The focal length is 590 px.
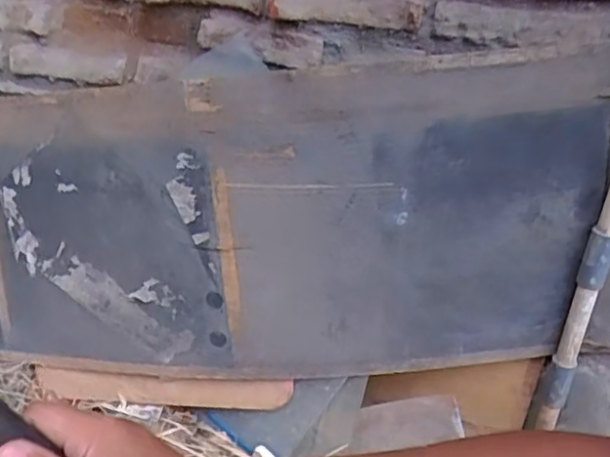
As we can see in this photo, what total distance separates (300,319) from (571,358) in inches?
16.03

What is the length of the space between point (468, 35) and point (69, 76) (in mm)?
668

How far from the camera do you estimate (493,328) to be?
860 mm

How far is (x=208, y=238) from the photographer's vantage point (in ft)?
2.723

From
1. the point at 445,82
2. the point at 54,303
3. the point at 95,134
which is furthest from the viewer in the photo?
the point at 54,303

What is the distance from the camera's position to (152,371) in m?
0.926

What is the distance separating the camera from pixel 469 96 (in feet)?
2.486

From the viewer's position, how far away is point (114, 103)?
2.771ft

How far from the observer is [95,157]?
866 mm

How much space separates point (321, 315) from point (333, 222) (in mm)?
144

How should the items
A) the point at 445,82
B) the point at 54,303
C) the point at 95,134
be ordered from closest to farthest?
the point at 445,82
the point at 95,134
the point at 54,303

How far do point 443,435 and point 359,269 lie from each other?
317 millimetres

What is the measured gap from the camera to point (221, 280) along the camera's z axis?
0.847 metres

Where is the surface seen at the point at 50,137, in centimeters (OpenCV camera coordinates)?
(-38.2, -13.7, 88.7)

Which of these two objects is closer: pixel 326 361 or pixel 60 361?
pixel 326 361

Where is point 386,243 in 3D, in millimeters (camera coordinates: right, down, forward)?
(111, 21, 802)

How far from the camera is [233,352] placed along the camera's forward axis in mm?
876

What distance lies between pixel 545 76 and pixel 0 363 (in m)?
0.982

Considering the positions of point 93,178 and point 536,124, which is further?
point 93,178

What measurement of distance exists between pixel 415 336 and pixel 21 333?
0.652m

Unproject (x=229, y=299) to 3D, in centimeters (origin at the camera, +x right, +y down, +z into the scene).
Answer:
(-11.0, 10.2, 85.5)

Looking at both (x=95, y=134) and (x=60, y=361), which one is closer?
(x=95, y=134)

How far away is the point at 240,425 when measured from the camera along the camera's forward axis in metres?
0.924
